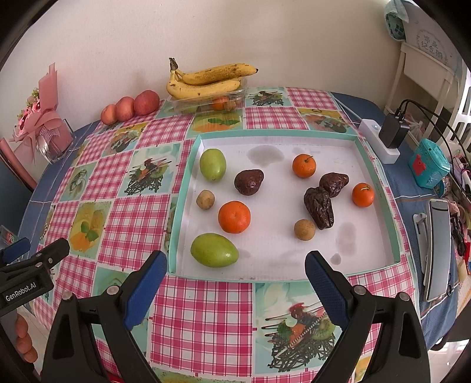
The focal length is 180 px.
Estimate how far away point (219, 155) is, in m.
0.253
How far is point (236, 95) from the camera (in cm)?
33.6
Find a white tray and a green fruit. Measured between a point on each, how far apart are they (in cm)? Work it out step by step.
White tray: pixel (362, 237), depth ≈ 20.2 cm
Green fruit: pixel (211, 249), depth ≈ 18.7 cm
Gap in the image plane ≈ 20.1 cm
Depth gap = 20.2 - 18.7 = 1.5 cm
Distance = √(gap in the image plane² + depth gap²) = √(20.1² + 1.5²) = 20.2 cm
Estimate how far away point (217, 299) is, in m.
0.190
